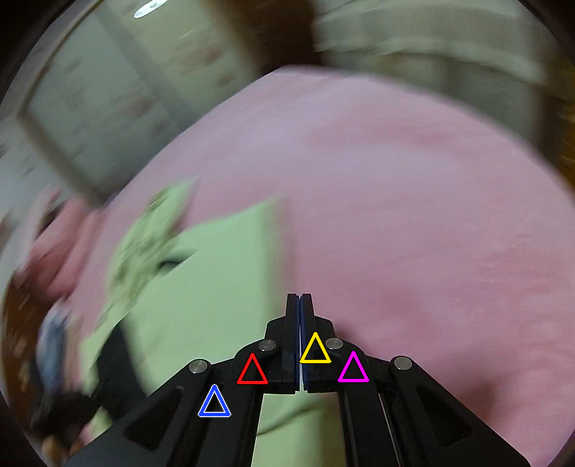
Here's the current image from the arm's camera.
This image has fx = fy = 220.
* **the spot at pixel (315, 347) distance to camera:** 0.07m
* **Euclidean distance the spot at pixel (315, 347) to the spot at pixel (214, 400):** 0.04m
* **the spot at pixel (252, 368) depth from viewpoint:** 0.06m
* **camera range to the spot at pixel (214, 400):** 0.06m
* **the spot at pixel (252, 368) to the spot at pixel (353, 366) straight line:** 0.03m
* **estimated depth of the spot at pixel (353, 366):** 0.06m
